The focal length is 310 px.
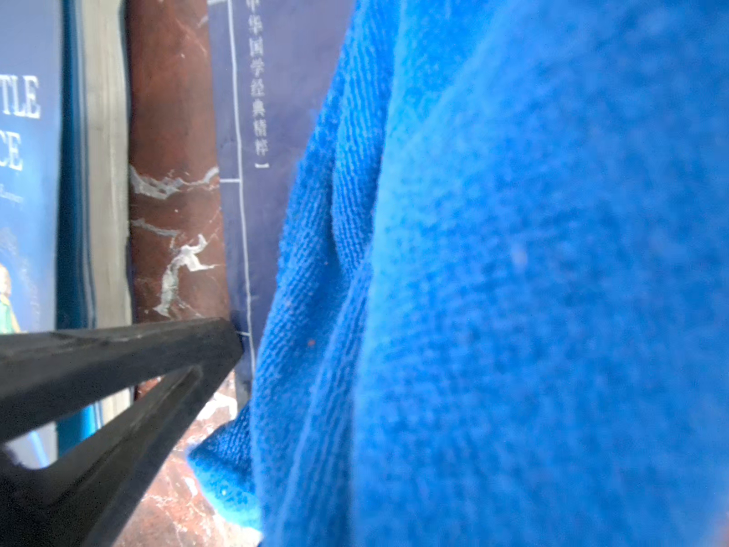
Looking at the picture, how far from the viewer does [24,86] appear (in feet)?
0.403

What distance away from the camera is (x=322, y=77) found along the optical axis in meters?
0.093

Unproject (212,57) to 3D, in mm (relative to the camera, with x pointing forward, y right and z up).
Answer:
(110, -52, 69)

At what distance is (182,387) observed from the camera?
10.5cm

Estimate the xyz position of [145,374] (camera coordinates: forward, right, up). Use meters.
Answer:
(0.091, -0.061, -0.026)

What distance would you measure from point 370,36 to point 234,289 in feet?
0.293

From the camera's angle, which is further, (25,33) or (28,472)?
(25,33)

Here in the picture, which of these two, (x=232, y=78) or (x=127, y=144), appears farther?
(x=127, y=144)

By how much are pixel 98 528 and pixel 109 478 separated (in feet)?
0.036

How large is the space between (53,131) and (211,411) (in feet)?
0.388

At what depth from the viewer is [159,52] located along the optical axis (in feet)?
0.400

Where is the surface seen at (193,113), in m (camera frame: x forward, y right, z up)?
(0.121, -0.064, 0.056)

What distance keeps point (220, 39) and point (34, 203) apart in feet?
0.319

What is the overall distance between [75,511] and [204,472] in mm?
30

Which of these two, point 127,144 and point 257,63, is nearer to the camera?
point 257,63

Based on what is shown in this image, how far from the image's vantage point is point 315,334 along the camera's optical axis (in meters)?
0.088

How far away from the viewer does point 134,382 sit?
3.50 inches

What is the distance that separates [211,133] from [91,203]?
2.21 inches

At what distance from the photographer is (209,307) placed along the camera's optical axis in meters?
0.135

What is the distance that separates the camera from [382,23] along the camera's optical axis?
3.09 inches

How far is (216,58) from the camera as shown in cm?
10.9
